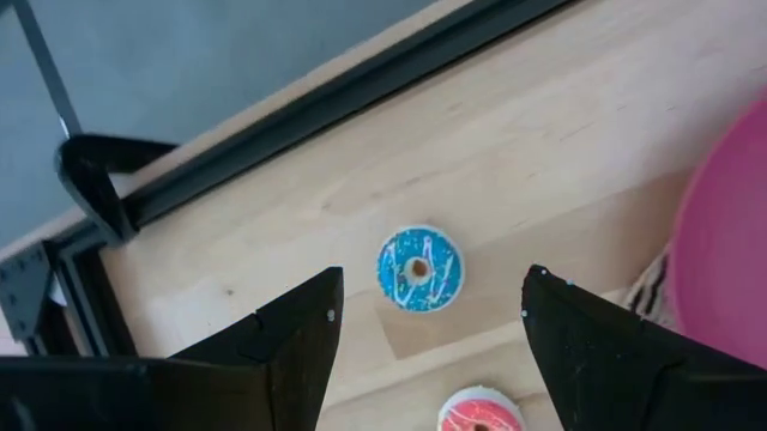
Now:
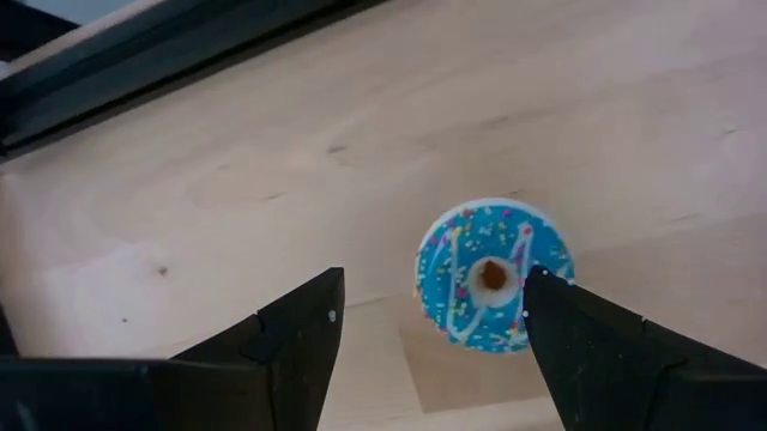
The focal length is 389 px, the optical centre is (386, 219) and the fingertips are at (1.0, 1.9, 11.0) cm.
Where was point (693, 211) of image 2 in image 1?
[524, 218]
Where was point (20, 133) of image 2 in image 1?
[146, 217]
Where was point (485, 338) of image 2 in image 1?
[416, 302]
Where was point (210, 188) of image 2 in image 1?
[256, 236]
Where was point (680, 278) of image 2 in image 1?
[524, 257]
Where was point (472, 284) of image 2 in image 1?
[408, 273]
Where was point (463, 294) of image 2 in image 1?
[401, 279]
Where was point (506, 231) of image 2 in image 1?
[417, 242]
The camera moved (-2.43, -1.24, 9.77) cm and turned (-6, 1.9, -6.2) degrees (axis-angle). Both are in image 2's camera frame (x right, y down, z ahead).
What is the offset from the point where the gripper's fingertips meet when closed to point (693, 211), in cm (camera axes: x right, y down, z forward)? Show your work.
In image 1: (524, 218)
Lens distortion: small
Without the rotation = (524, 218) rotated by (6, -1.9, 6.2) degrees = (512, 192)
Shift in x = 512 − 693 = -181 px
Pixels from centre = 512 − 386 = 126 px
Depth = (focal length × move right − pixels from centre × move ahead) ÷ shift = (389 × (-2.43) − 126 × 9.77) ÷ (-181) = (-945.27 − 1231.02) ÷ (-181) = -2176.29 ÷ (-181) = 12.0 cm
Right of the camera = (x − centre x) × depth ÷ focal length = (693 − 386) × 12.0 ÷ 389 = 9.5 cm
Down from the camera = (y − centre y) × depth ÷ focal length = (211 − 219) × 12.0 ÷ 389 = -0.2 cm
From the fingertips = (right, down, depth) − fingertips = (9.5, -0.2, 12.0) − (1.0, 1.9, 11.0) = (8.5, -2.1, 1.0) cm
Between the fingers? no
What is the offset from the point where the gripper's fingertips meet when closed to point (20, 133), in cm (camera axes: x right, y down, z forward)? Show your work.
In image 1: (146, 217)
Lens distortion: small
Without the rotation = (146, 217) rotated by (6, -1.9, 6.2) degrees = (129, 148)
Shift in x = 129 − 20 = 109 px
Pixels from centre = 129 − 386 = -257 px
Depth = (focal length × move right − pixels from centre × move ahead) ÷ shift = (389 × (-2.43) − (-257) × 9.77) ÷ 109 = (-945.27 − (-2510.89)) ÷ 109 = 1565.62 ÷ 109 = 14.4 cm
Right of the camera ≈ -13.7 cm
Down from the camera ≈ -3.2 cm
From the fingertips = (right, down, depth) − fingertips = (-13.7, -3.2, 14.4) − (1.0, 1.9, 11.0) = (-14.7, -5.1, 3.4) cm
Between the fingers? no
